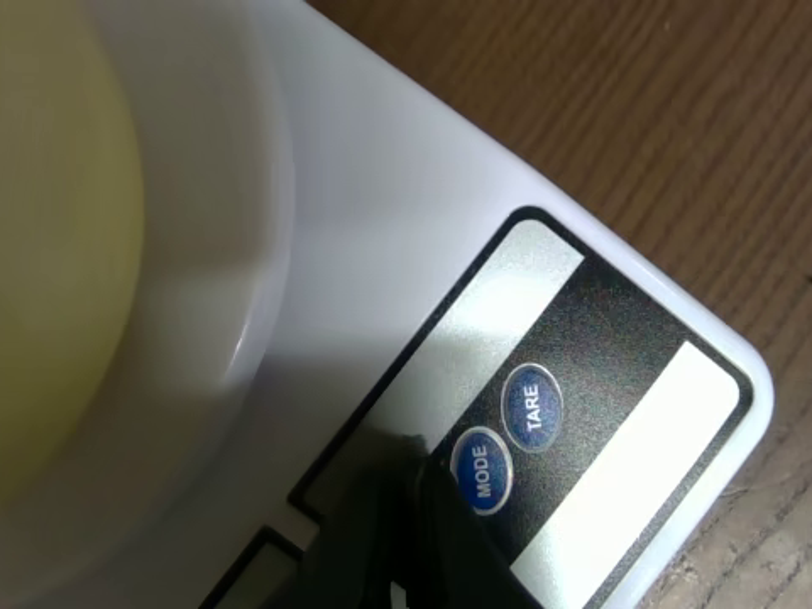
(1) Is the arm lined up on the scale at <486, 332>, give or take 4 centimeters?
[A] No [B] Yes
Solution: B
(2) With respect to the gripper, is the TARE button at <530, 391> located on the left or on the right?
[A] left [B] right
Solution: B
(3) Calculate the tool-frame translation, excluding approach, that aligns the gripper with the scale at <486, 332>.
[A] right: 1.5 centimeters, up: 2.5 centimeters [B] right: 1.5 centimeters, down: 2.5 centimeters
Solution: A
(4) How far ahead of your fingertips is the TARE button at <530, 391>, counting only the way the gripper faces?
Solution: 0.9 centimeters
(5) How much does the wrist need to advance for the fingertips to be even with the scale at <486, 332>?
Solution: 1.4 centimeters
